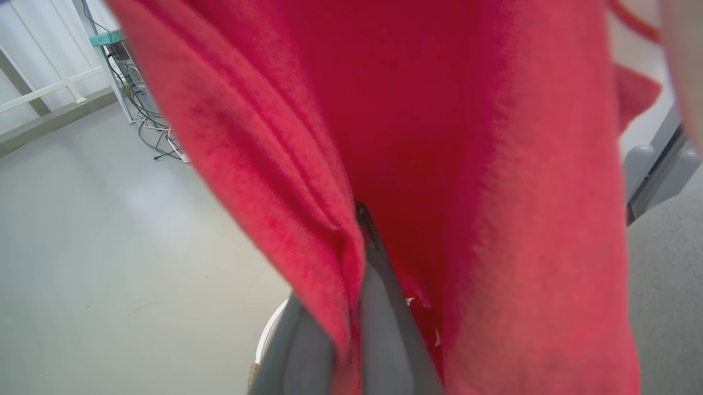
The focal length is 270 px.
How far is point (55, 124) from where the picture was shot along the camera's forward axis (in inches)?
71.57

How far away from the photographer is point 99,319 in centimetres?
64.2

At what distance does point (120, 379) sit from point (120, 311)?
18.8 cm

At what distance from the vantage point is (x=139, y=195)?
1.038 meters

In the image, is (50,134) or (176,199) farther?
(50,134)

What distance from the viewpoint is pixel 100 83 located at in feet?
6.733

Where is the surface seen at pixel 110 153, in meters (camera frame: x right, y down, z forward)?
(-1.269, -0.223, 1.376)

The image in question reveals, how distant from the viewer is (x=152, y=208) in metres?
0.959

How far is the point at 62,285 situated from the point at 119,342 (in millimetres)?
358

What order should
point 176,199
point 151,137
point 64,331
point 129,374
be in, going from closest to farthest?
point 129,374
point 64,331
point 176,199
point 151,137

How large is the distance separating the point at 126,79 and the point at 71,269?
3.969ft

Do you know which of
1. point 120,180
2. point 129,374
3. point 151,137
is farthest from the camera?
point 151,137

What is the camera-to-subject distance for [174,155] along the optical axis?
1.233 m

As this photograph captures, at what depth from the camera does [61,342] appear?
607 millimetres

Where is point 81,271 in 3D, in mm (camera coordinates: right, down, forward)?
(-812, 231, 772)

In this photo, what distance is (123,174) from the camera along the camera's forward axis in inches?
46.62

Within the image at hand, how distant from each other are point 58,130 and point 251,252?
221.8 centimetres

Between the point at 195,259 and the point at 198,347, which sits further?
the point at 195,259

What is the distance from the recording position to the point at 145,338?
592 mm

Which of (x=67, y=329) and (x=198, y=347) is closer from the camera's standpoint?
(x=198, y=347)

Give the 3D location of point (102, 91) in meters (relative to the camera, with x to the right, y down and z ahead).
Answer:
(-1.975, -0.838, 2.053)

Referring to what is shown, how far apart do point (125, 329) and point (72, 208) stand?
0.778 m

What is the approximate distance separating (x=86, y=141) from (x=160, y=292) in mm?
1548
